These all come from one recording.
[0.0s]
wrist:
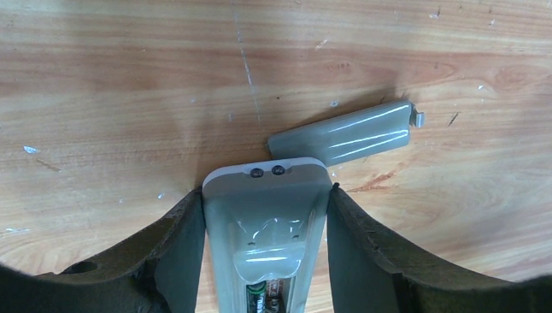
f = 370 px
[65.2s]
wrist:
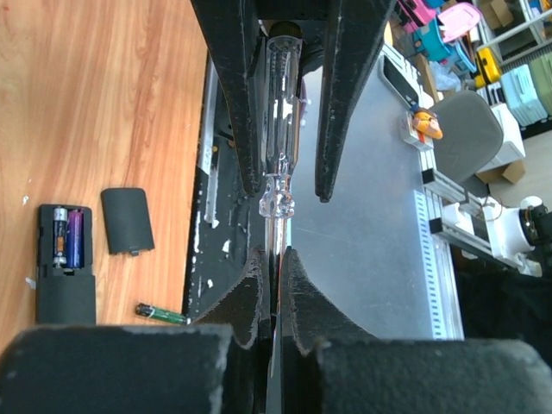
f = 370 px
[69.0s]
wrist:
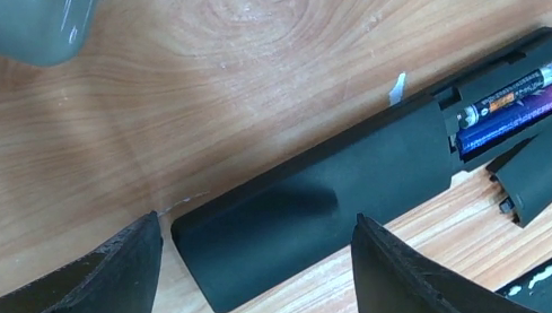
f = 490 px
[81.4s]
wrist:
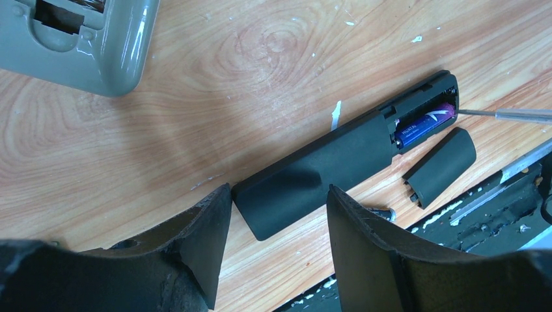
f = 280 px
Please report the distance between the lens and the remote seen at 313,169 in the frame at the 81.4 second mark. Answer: approx. 6.1 inches
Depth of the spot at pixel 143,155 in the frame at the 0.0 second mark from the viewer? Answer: approx. 5.1 inches
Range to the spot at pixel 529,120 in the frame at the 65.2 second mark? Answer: approx. 142.3 inches
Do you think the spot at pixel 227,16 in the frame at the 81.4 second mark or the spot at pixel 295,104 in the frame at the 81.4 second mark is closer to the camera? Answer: the spot at pixel 227,16 in the frame at the 81.4 second mark
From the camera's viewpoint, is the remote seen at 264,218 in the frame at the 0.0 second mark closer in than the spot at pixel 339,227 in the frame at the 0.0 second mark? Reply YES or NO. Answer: NO
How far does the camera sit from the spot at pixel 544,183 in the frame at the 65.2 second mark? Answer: approx. 143.7 inches
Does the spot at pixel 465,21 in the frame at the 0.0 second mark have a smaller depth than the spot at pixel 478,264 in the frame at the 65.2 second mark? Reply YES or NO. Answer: YES
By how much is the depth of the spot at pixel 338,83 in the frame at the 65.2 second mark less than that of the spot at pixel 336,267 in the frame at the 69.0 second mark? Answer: 2.7 inches
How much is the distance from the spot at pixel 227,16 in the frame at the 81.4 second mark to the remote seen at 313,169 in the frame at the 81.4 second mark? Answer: approx. 3.4 inches
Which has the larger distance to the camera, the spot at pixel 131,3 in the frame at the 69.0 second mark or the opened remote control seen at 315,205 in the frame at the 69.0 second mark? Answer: the opened remote control seen at 315,205 in the frame at the 69.0 second mark
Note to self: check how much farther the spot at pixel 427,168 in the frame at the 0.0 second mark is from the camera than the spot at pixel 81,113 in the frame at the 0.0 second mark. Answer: approx. 3.0 inches
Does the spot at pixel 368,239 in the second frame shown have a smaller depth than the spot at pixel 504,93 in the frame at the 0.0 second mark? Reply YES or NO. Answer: NO
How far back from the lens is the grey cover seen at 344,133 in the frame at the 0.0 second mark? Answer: approx. 5.6 inches
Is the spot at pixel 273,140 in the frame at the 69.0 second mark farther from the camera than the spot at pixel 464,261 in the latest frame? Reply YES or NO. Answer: YES
